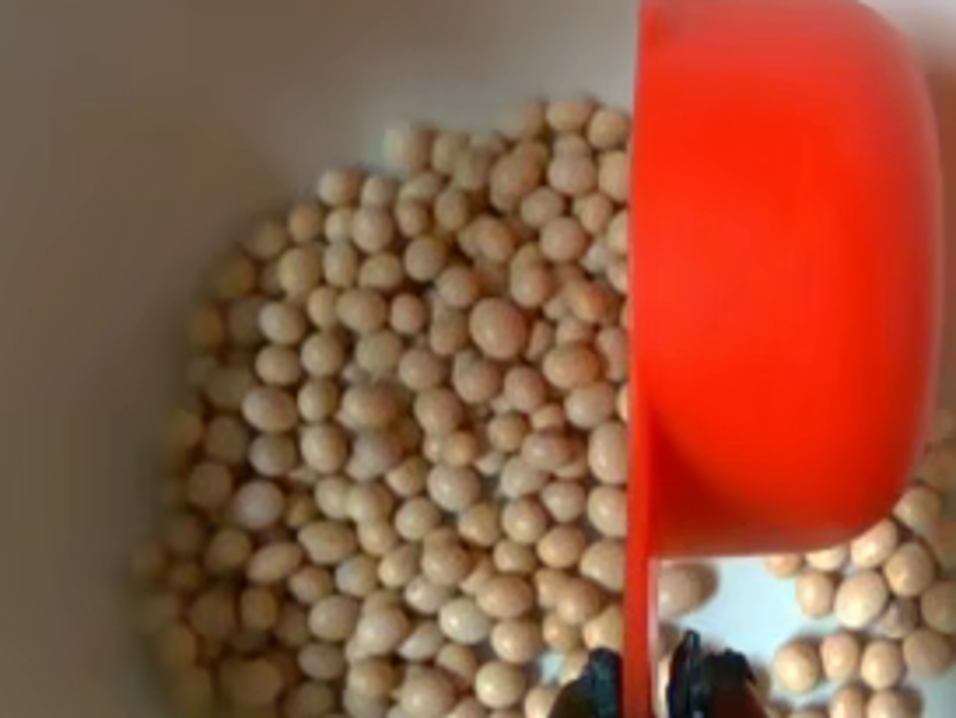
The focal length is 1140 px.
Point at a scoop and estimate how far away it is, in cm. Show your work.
Location: (786, 285)
Edges: (631, 372), (932, 376)
Size in pixels = sqrt((932 - 631)**2 + (376 - 372)**2) = 301 px
Physical size ~ 2.8 cm
Distance = focal length * physical size / size in pixels = 1140 * 2.8 / 301 = 10.6 cm
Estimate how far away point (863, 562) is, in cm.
16.1
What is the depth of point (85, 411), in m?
0.15
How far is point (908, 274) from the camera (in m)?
0.10
